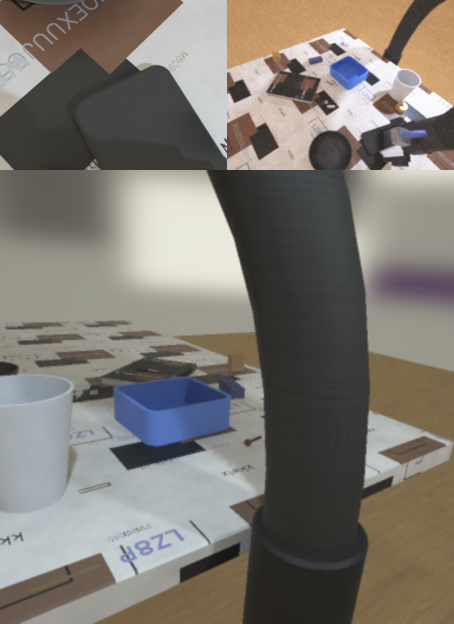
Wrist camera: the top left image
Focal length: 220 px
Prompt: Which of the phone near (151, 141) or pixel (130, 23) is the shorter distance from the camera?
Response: phone near (151, 141)

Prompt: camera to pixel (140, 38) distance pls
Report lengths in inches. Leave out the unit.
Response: 6.3

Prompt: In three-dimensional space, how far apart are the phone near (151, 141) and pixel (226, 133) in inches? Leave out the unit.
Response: 2.1

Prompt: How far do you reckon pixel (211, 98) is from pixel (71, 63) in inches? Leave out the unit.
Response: 3.8

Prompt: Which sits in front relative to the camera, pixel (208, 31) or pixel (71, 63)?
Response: pixel (71, 63)

